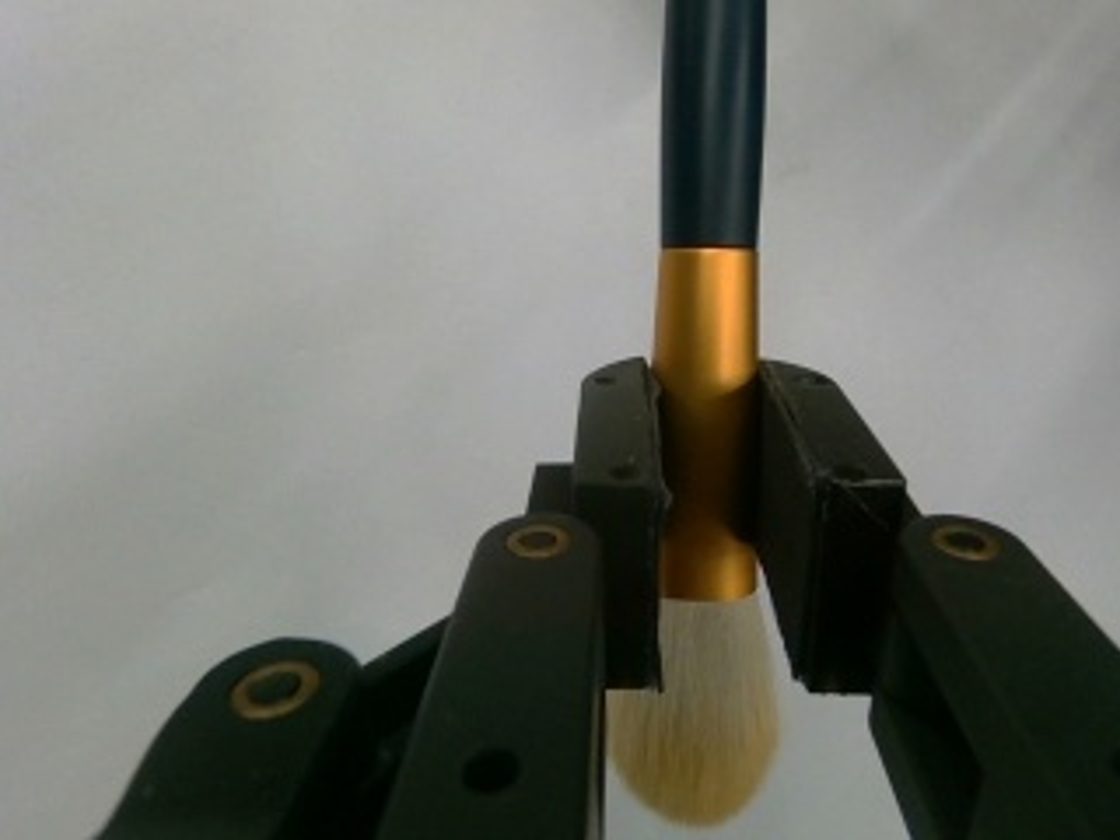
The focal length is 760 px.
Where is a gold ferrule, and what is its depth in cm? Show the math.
Location: (705, 355)
Endpoints: (705, 250), (705, 600)
Size in the image = 600 - 250 = 350 px
True size ≈ 4.0 cm
Depth = focal length * true size / size in the image = 760 * 4.0 / 350 = 8.7 cm
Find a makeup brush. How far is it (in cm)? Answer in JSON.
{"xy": [694, 736], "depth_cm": 9.1}
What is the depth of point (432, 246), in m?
0.20
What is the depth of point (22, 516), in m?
0.16
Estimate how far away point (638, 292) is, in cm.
21.8
